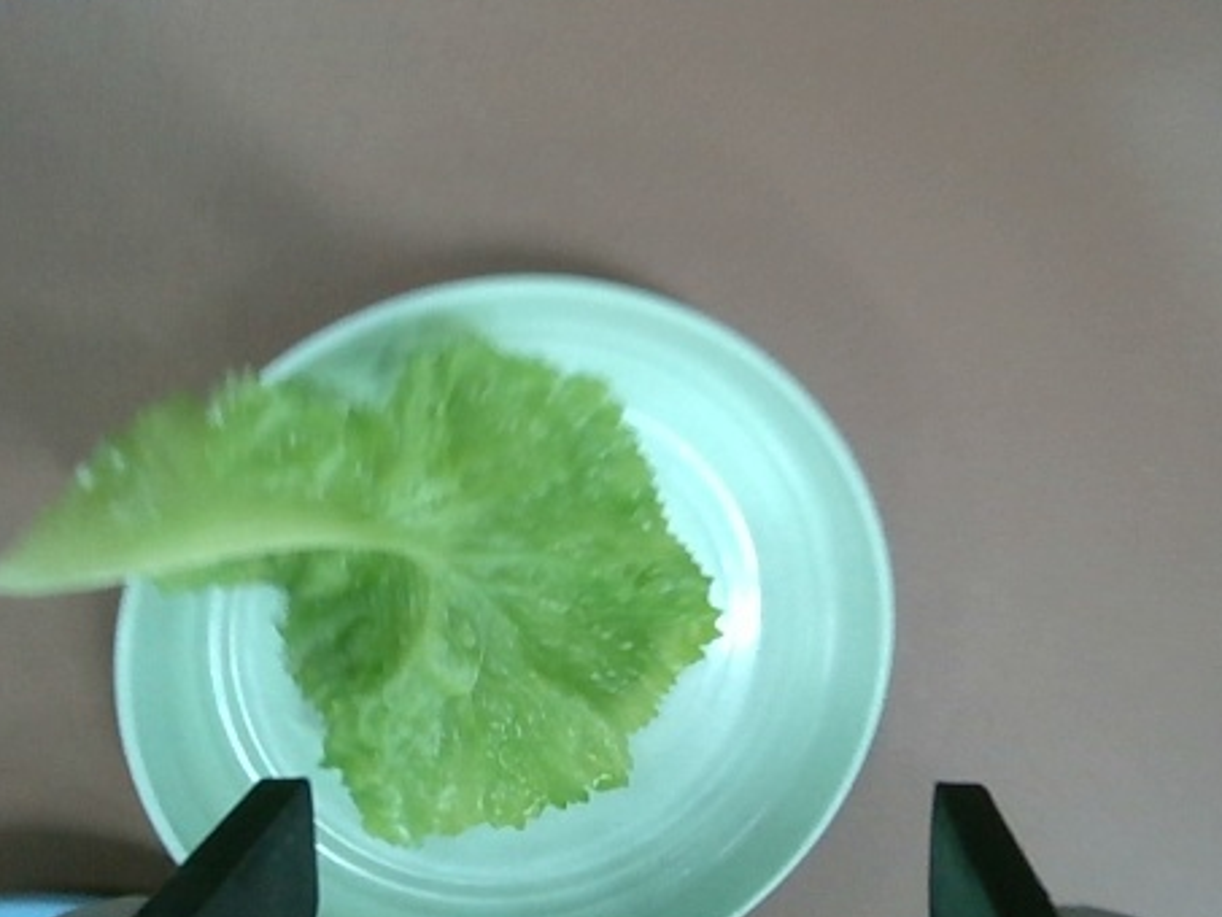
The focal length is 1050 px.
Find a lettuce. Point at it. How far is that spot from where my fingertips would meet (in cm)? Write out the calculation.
Where the fingertips would meet: at (622, 841), depth ≈ 16.4 cm
Lettuce: at (497, 608), depth ≈ 26.8 cm
Ahead = object depth − fingertip depth = 26.8 − 16.4 = 10.4 cm
Right of the fingertips ≈ -3.9 cm
Down from the fingertips ≈ -2.1 cm
Total distance = √(ahead² + right² + down²) = √(10.4² + (-3.9)² + (-2.1)²) = 11.3 cm
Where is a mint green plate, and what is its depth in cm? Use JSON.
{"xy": [575, 904], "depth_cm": 29.8}
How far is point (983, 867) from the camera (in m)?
0.12
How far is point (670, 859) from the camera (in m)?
0.30
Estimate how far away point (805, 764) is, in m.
0.30
